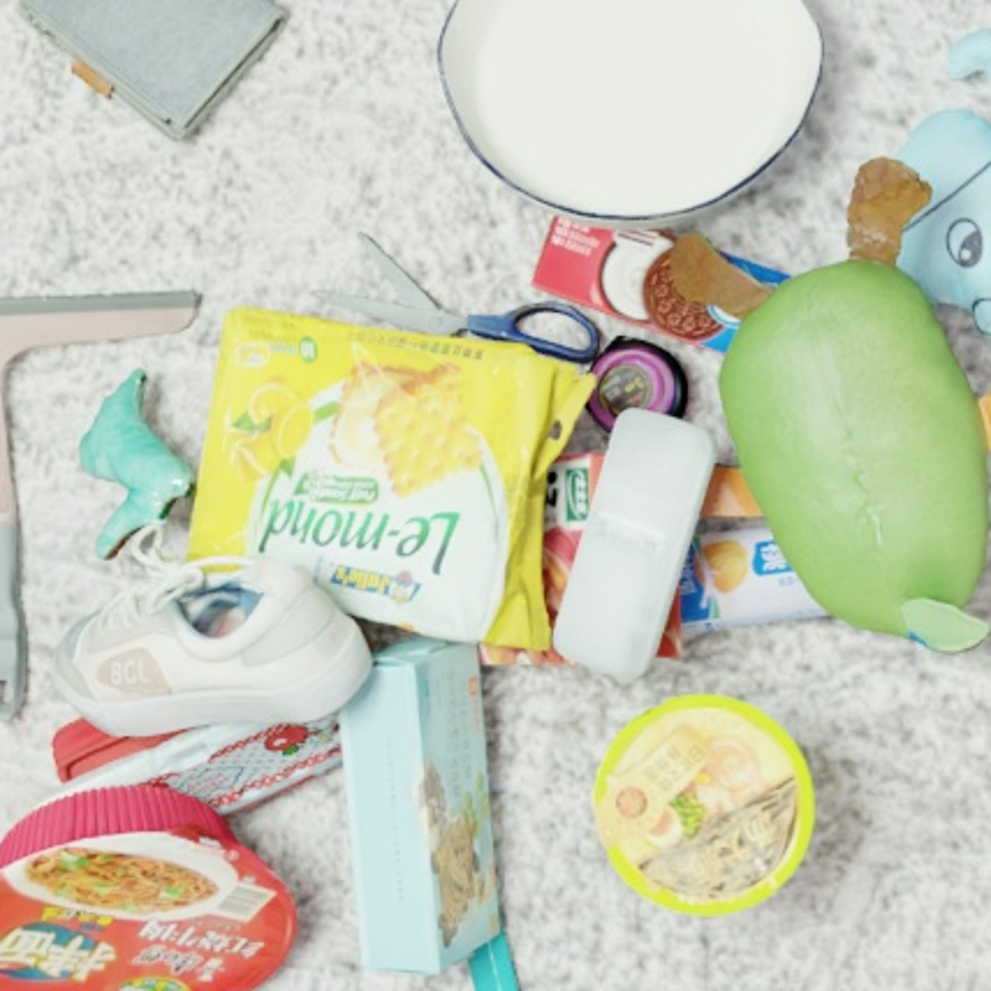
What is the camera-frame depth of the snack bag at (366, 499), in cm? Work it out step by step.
Edge pixels: (200, 450), (542, 504)
Physical span across the line of sight: about 18.9 cm
Apparent span = sqrt((542 - 200)^2 + (504 - 450)^2) = 346 px
Focal length: about 2120 px
Depth = focal length * physical span / apparent span = 2120 * 18.9 / 346 = 115.8 cm
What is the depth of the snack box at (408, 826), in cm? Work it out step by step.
Edge pixels: (404, 640), (434, 974)
Physical span across the line of sight: about 18.3 cm
Apparent span = sqrt((434 - 404)^2 + (974 - 640)^2) = 335 px
Depth = focal length * physical span / apparent span = 2120 * 18.3 / 335 = 115.8 cm
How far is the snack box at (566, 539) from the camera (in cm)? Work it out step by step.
Edge pixels: (562, 460), (562, 664)
Physical span across the line of sight: about 11.1 cm
Apparent span = 664 - 460 = 204 px
Depth = focal length * physical span / apparent span = 2120 * 11.1 / 204 = 115.4 cm
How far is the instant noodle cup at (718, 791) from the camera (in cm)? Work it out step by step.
Edge pixels: (592, 805), (816, 805)
Physical span across the line of sight: about 11.9 cm
Apparent span = 816 - 592 = 224 px
Depth = focal length * physical span / apparent span = 2120 * 11.9 / 224 = 112.6 cm
